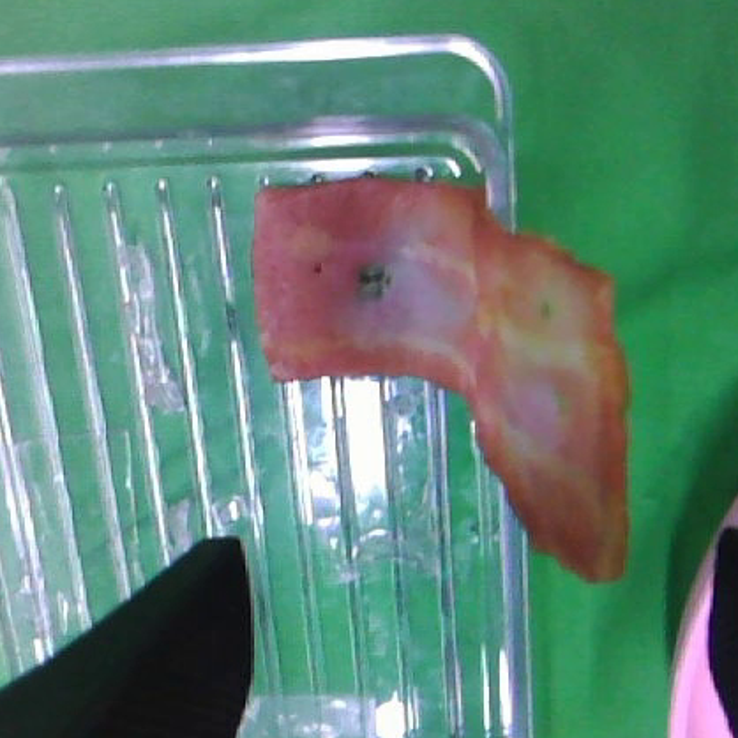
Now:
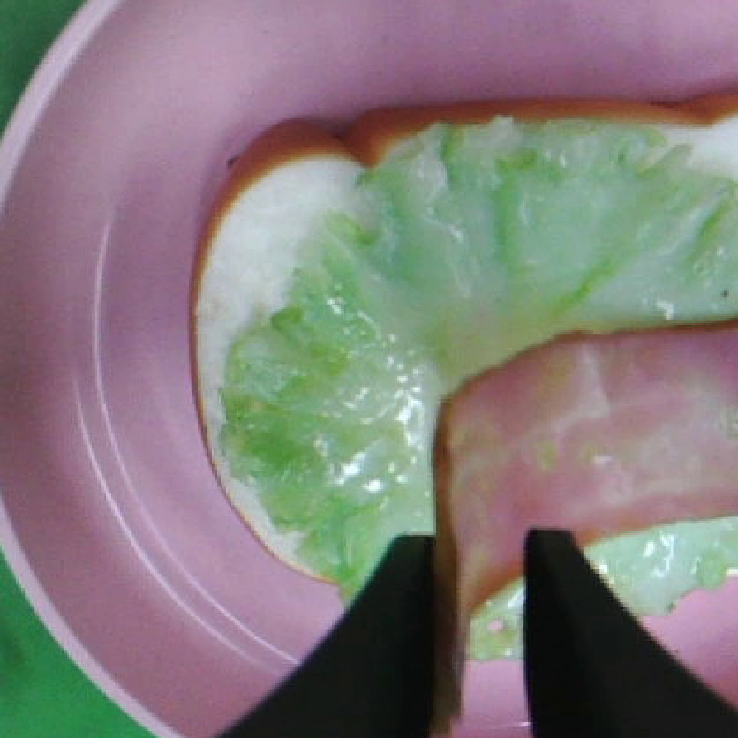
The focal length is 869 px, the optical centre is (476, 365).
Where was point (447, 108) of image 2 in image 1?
out of view
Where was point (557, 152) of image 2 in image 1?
out of view
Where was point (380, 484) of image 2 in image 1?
out of view
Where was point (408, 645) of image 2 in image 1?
on the gripper
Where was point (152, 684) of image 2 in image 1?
out of view
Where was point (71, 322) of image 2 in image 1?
out of view
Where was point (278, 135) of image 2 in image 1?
out of view
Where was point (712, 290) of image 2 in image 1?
out of view
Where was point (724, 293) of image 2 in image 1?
out of view
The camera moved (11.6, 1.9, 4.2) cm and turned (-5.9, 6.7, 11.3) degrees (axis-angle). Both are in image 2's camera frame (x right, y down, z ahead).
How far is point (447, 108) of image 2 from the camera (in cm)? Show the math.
Same point in image 1: out of view, so can't triangulate
Depth ≈ 15.9 cm
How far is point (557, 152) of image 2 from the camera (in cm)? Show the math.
Same point in image 1: out of view, so can't triangulate
Depth ≈ 15.1 cm
